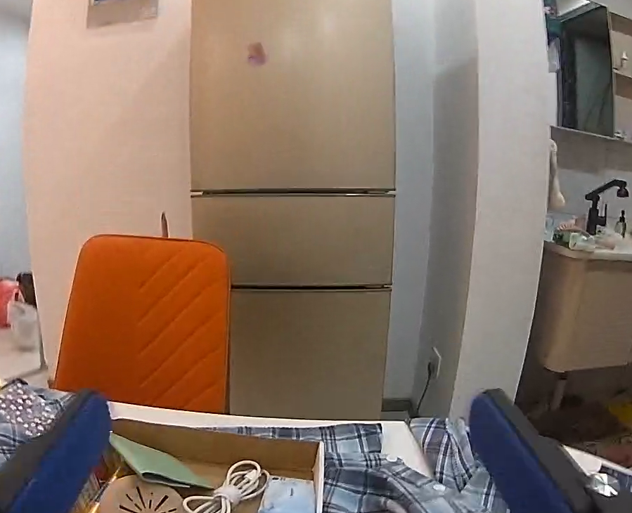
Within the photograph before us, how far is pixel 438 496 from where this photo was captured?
1.073ft

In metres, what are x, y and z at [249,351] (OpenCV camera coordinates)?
(-0.180, 0.258, 1.143)

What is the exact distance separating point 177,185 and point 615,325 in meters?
1.66

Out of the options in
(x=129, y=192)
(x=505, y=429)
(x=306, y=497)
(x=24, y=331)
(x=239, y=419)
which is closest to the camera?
(x=505, y=429)

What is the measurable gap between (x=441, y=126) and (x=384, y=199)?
54.5 centimetres

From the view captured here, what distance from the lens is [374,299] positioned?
3.662ft

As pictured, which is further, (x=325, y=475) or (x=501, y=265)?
(x=501, y=265)

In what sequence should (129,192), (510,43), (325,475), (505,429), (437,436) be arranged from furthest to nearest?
(129,192) → (510,43) → (437,436) → (325,475) → (505,429)

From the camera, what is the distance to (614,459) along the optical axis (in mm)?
1268

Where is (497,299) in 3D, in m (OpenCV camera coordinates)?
(0.538, 0.123, 1.197)

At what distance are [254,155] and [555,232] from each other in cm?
96.2

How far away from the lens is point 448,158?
138.1 cm

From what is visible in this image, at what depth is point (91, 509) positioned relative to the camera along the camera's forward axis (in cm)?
26.7

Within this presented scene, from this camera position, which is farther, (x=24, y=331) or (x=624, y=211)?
(x=24, y=331)

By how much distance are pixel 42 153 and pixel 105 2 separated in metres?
0.68

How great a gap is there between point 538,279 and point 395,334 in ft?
2.17

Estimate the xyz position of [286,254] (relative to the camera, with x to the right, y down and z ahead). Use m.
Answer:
(-0.074, -0.006, 1.087)

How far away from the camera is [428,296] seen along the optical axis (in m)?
1.60

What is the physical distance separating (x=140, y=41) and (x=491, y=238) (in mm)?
1432

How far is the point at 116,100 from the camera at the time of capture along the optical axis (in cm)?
147.2

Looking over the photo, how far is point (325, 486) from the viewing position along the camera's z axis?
0.38m

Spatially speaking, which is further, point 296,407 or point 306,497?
point 296,407

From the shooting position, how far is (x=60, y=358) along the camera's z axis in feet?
2.40
